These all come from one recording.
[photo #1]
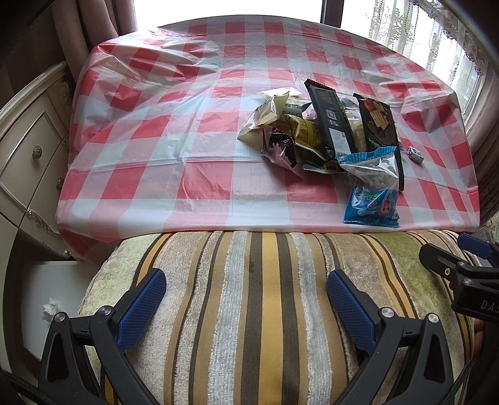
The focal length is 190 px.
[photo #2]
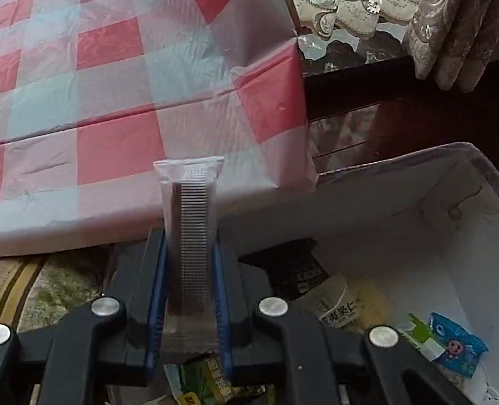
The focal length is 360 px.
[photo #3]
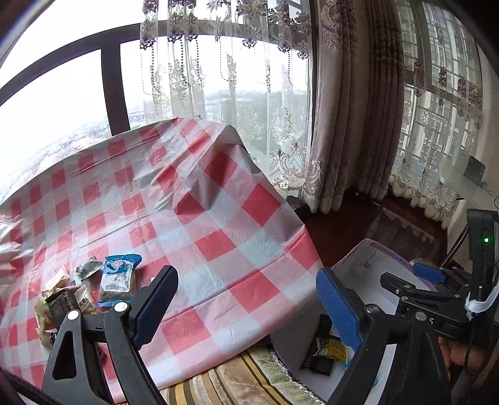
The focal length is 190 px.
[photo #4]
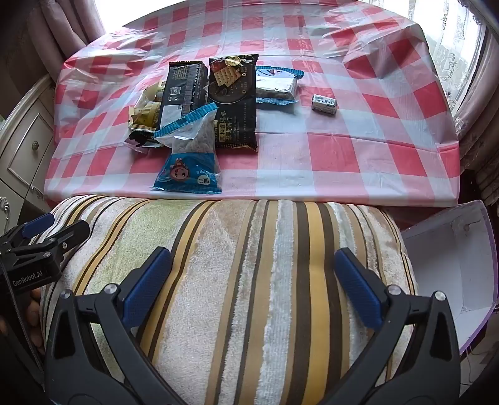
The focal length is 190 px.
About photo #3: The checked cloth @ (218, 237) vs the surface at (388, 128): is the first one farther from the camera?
no
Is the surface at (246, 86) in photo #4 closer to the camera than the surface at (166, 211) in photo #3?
yes
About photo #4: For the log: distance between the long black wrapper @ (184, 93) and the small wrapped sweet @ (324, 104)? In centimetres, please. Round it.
~18 centimeters
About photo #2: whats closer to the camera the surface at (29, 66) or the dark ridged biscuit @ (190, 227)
the dark ridged biscuit @ (190, 227)
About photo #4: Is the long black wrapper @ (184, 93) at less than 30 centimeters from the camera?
yes
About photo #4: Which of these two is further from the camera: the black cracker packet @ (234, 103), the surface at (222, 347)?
the black cracker packet @ (234, 103)
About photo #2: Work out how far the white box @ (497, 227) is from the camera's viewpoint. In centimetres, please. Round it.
~26 centimeters
